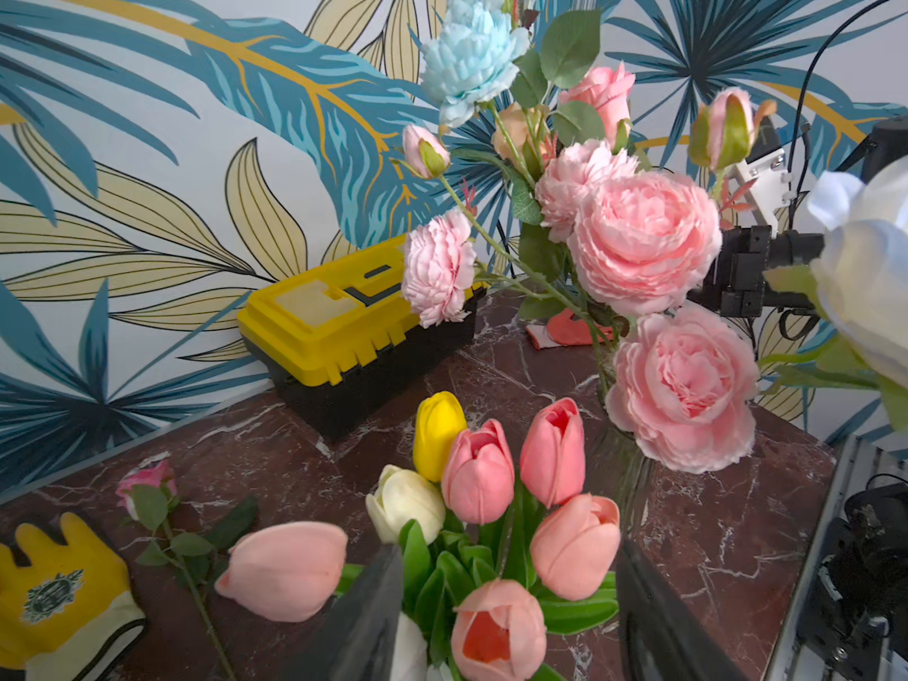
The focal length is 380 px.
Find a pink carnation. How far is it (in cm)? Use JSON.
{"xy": [441, 253], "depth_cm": 24.1}
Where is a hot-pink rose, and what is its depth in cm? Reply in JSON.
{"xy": [683, 360], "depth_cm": 18.7}
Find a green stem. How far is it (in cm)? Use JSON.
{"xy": [168, 533], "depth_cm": 43.2}
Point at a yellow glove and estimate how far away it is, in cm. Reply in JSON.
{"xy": [62, 618], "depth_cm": 36.6}
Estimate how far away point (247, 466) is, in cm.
52.0
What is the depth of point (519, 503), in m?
0.21
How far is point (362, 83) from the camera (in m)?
0.56
